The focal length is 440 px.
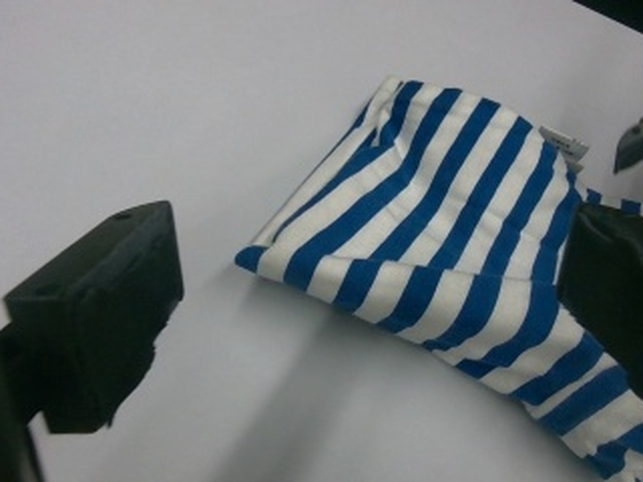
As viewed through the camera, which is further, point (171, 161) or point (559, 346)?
point (171, 161)

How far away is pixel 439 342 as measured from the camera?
0.155m

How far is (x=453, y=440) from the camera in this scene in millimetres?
154

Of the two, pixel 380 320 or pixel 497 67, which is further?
pixel 497 67

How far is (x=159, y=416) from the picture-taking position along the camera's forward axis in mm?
142

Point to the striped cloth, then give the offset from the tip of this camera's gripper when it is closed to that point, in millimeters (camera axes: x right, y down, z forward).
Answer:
[455, 231], offset (46, -6, 82)

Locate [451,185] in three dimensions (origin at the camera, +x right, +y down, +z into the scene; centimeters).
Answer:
(5.9, -2.5, 19.7)

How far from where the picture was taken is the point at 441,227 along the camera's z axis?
0.638 feet

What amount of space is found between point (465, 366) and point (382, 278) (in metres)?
0.053

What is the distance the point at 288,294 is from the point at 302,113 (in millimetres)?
105

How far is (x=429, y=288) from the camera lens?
142mm

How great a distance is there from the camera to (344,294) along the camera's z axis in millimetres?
148

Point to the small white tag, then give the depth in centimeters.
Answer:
(563, 141), 21.0 centimeters

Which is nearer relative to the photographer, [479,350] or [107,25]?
[479,350]

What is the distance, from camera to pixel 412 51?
0.279m

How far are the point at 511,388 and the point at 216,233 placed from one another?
0.422 feet

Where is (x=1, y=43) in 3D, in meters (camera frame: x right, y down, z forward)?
(-0.159, -0.099, 0.222)

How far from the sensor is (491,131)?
19.6cm

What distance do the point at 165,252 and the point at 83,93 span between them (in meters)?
0.170
